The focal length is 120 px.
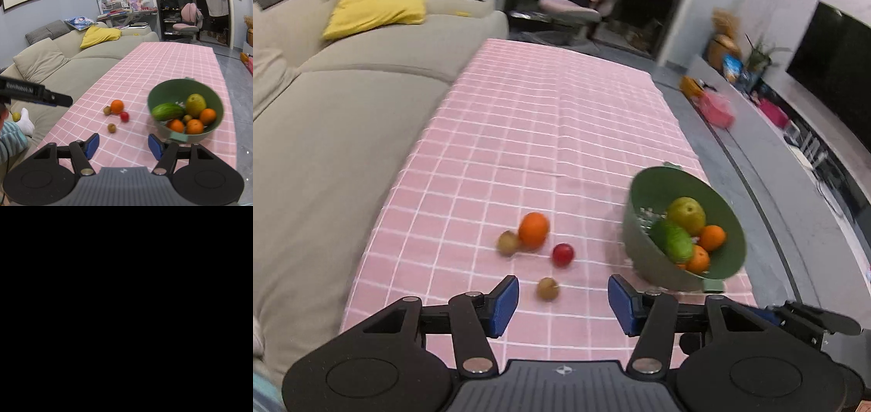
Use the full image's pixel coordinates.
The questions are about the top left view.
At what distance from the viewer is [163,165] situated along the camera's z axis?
6.2 centimetres

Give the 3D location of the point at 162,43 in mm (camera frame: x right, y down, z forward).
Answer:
(300, -485, 907)

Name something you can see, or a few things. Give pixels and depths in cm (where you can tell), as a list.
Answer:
- cucumber (167, 111): 23.8 cm
- pear (196, 103): 28.0 cm
- green bowl (167, 91): 35.3 cm
- yellow fruit (16, 116)
- yellow cushion (99, 36): 122.9 cm
- red fruit (124, 116): 35.1 cm

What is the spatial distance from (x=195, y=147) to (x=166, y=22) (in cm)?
288.0

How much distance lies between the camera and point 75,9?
1.281m

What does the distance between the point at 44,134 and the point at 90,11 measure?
1.964 meters

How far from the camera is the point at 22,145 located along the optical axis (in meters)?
0.324

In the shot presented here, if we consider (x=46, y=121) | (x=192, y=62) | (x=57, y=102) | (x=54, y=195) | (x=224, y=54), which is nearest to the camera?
(x=54, y=195)

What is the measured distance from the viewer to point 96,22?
140.9 centimetres

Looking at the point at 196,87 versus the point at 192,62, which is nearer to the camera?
the point at 196,87

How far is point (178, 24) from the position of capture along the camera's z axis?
1.802 m

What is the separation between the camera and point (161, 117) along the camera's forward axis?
23.2 cm

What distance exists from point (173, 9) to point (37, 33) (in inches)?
94.96

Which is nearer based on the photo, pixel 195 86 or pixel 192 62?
pixel 195 86

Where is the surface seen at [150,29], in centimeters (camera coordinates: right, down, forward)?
(33.1, -102.2, 149.2)

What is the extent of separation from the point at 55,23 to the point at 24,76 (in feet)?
2.564

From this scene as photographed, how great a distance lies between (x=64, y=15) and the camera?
1162 millimetres

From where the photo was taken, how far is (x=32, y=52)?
753 mm
